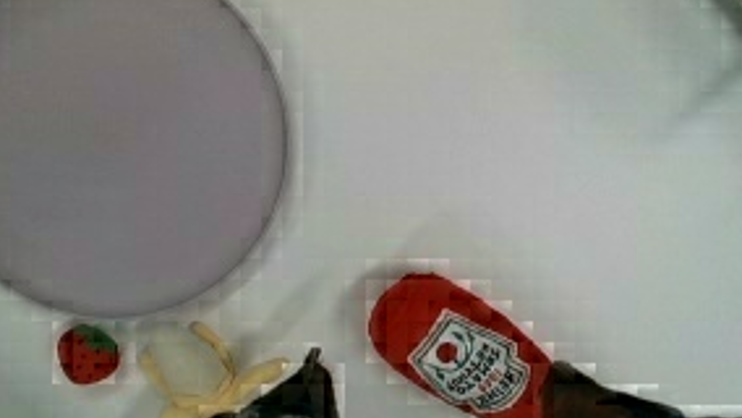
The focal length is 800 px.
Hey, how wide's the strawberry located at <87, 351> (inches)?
For the strawberry located at <87, 351>, the width is 1.7in.
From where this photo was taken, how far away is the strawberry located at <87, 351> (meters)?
The strawberry located at <87, 351> appears at a camera distance of 0.552m.
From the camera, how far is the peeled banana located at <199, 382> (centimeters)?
From the lens, the peeled banana located at <199, 382> is about 54.9cm away.
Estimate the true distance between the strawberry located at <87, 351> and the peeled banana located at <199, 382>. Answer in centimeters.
The direct distance between the strawberry located at <87, 351> and the peeled banana located at <199, 382> works out to 8.0cm.
